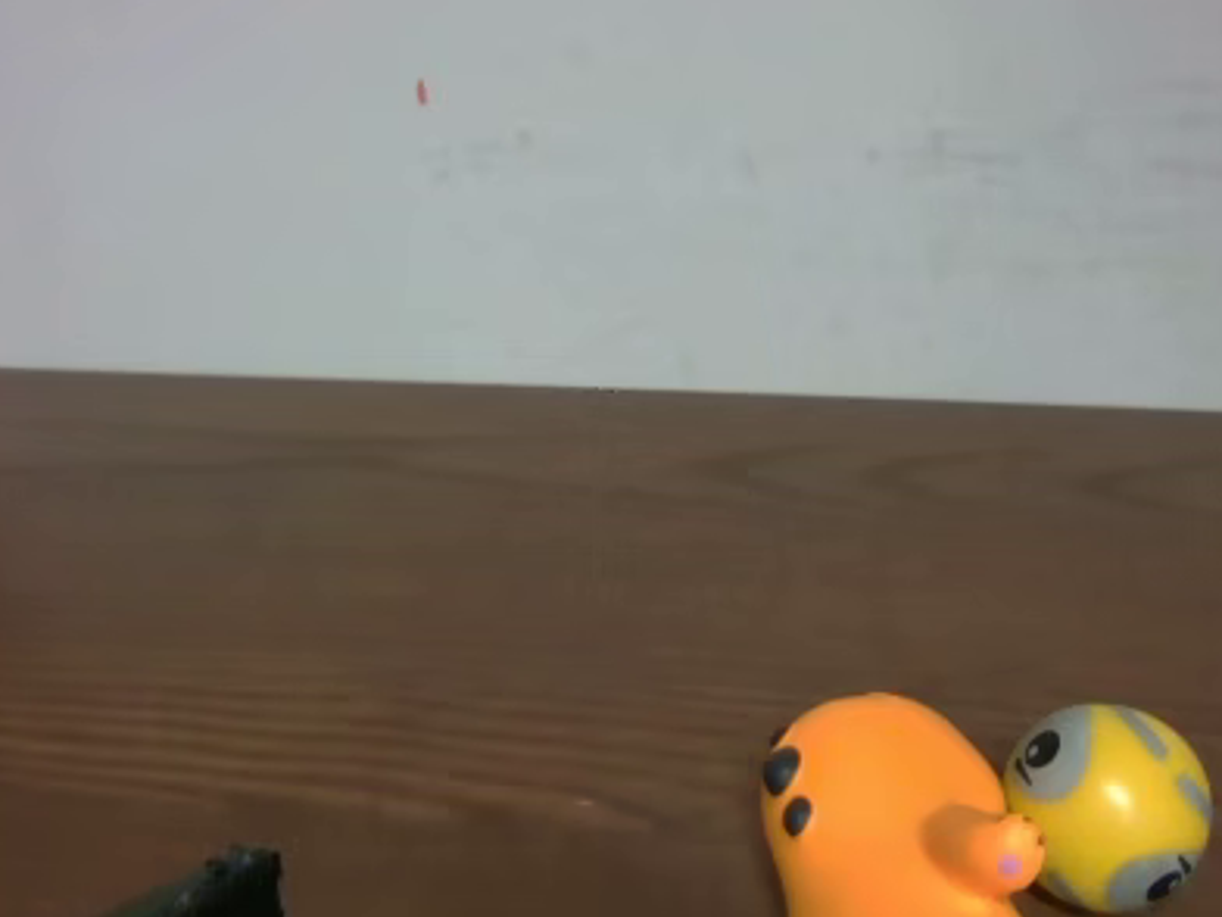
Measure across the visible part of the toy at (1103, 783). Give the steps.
Physical size ≈ 5.7 cm
Edges: (1072, 708), (1153, 901)
Size in pixels = sqrt((1153 - 1072)^2 + (901 - 708)^2) = 209 px
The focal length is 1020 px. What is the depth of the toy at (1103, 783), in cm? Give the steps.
Distance = focal length * physical size / size in pixels = 1020 * 5.7 / 209 = 27.8 cm
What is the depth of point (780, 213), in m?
0.557
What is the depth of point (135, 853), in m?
0.303
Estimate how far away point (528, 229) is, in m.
0.565
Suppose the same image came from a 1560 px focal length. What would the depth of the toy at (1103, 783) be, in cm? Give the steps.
Distance = focal length * physical size / size in pixels = 1560 * 5.7 / 209 = 42.5 cm
